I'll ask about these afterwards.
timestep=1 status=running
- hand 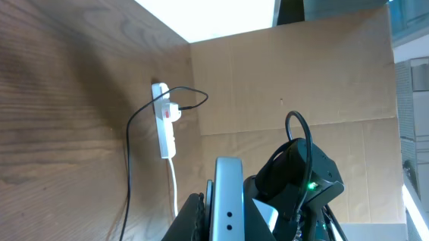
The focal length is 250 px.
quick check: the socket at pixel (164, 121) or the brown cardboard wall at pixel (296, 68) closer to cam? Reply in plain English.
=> In this photo, of the socket at pixel (164, 121) and the brown cardboard wall at pixel (296, 68), the one closer to the camera is the socket.
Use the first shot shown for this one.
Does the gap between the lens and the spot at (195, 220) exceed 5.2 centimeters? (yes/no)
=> Yes.
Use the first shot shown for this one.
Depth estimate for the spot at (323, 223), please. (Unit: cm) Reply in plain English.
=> The spot at (323, 223) sits 30.6 centimeters from the camera.
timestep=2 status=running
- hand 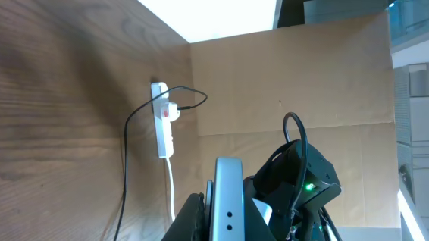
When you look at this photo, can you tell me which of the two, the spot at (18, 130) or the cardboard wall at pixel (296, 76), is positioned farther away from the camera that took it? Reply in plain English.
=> Comparing how far the spot at (18, 130) and the cardboard wall at pixel (296, 76) are from the camera, the farther is the cardboard wall at pixel (296, 76).
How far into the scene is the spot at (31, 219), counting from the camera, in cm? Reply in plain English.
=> The distance from the camera to the spot at (31, 219) is 29.8 centimeters.
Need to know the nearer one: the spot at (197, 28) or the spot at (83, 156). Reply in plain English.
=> Comparing the spot at (197, 28) with the spot at (83, 156), the nearer to the camera is the spot at (83, 156).
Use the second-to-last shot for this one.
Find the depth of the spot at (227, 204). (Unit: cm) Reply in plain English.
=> The camera sees the spot at (227, 204) at a depth of 7.9 centimeters.
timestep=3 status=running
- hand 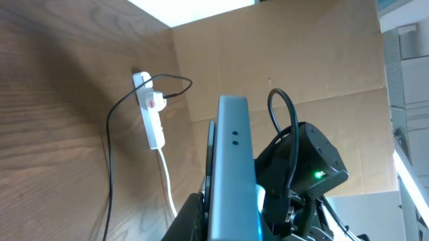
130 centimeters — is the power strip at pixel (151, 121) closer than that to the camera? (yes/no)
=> Yes.
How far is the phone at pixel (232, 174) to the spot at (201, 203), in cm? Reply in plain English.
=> Straight-line distance, the phone at pixel (232, 174) to the spot at (201, 203): 1.7 centimeters.
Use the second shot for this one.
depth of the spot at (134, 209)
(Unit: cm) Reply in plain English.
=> In camera coordinates, the spot at (134, 209) has a depth of 53.1 centimeters.
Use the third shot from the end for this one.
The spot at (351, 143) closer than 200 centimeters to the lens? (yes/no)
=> Yes.
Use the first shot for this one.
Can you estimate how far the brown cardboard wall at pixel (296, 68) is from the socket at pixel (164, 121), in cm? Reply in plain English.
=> The Euclidean distance from the socket at pixel (164, 121) to the brown cardboard wall at pixel (296, 68) measures 60.9 centimeters.
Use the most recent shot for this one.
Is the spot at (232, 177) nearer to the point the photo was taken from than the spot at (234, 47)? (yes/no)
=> Yes.
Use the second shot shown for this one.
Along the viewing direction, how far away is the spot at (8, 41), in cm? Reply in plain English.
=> The camera's distance to the spot at (8, 41) comes out to 29.0 centimeters.
